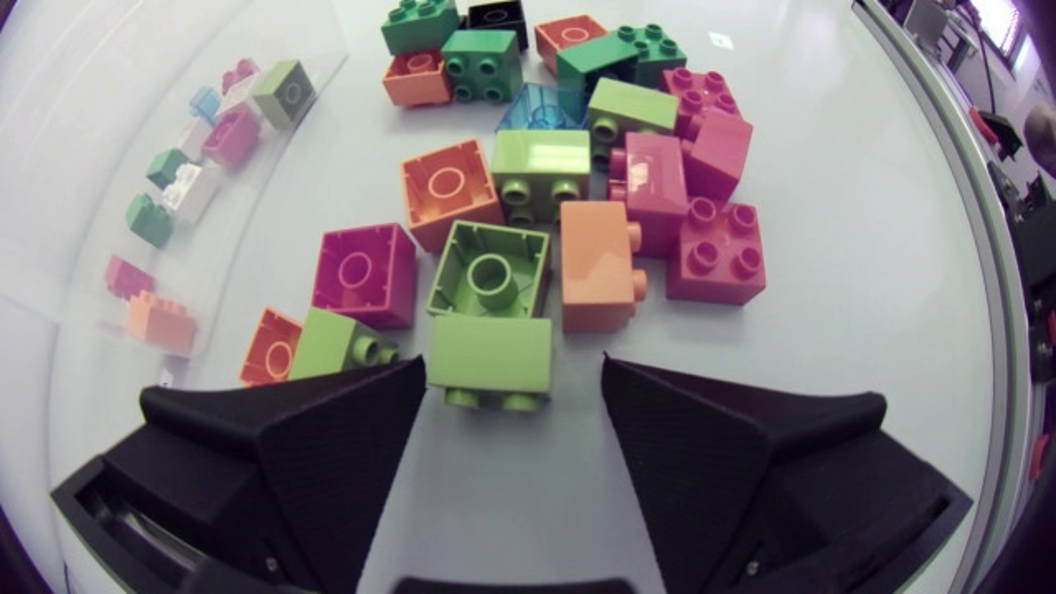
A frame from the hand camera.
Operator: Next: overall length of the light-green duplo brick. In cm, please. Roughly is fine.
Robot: 3 cm
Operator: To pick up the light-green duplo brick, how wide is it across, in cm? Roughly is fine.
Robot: 2 cm
